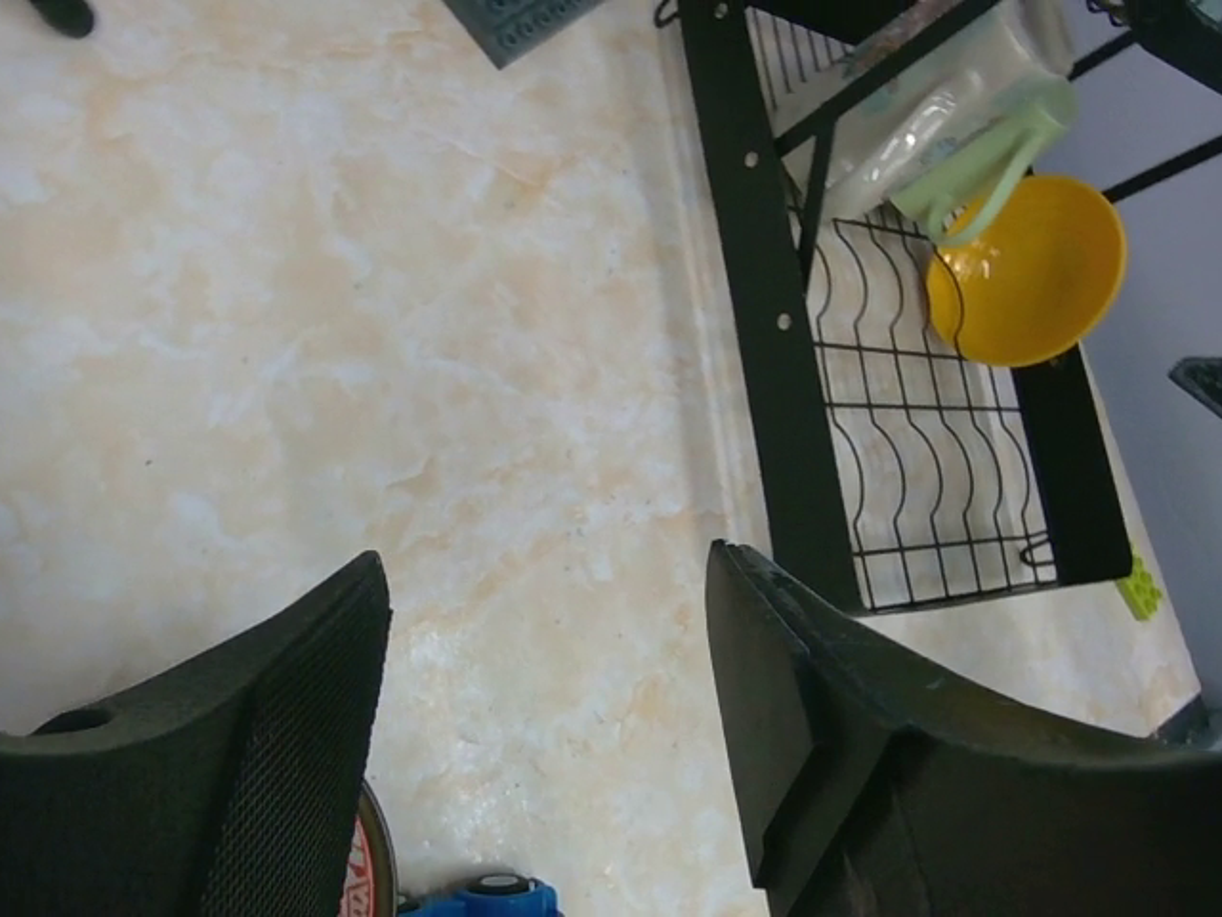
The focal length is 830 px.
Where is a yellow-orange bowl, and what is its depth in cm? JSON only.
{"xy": [1024, 285], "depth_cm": 54.8}
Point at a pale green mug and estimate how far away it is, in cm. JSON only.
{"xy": [986, 167], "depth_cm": 51.3}
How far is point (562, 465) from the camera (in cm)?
40.9
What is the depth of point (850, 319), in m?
0.552
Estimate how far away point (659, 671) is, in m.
0.411
